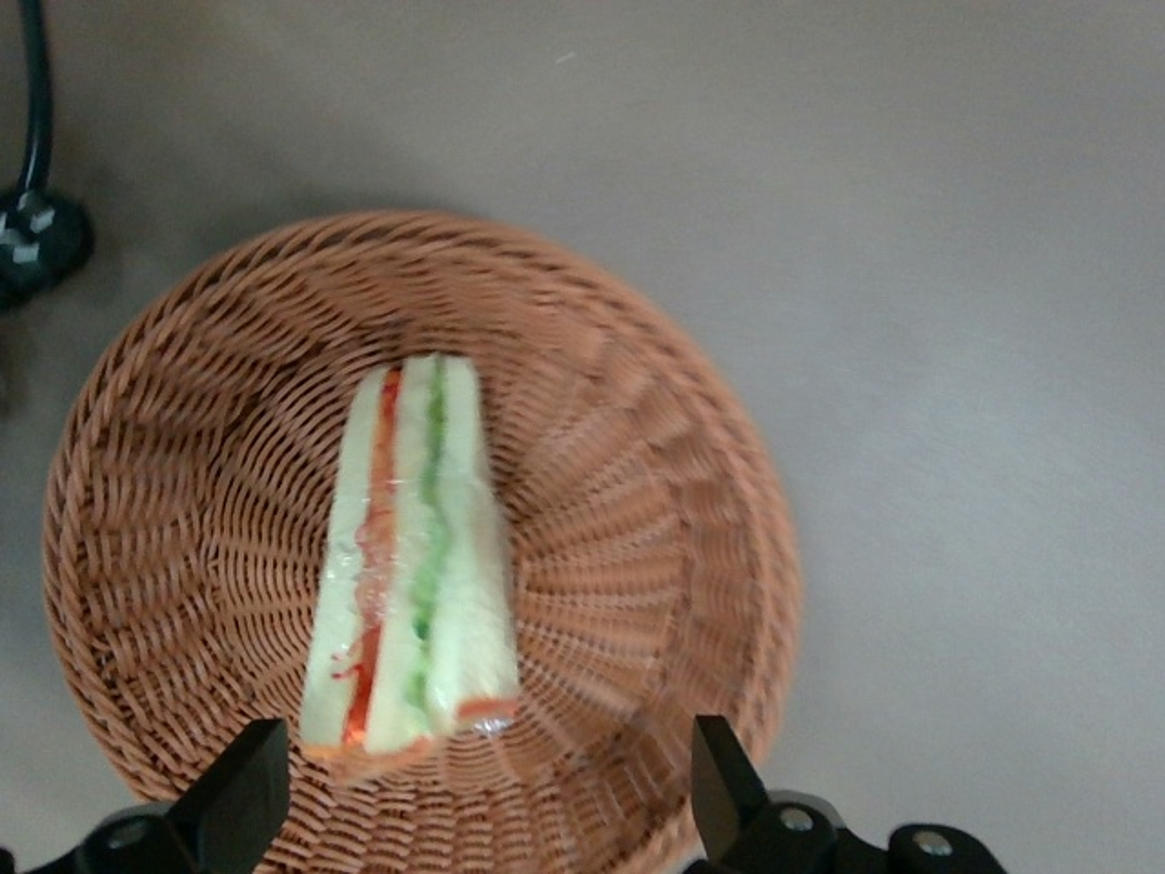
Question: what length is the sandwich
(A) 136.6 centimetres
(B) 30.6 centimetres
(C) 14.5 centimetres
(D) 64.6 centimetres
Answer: (C) 14.5 centimetres

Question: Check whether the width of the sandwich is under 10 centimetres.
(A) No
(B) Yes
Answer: (B) Yes

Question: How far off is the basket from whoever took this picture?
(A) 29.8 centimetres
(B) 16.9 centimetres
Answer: (A) 29.8 centimetres

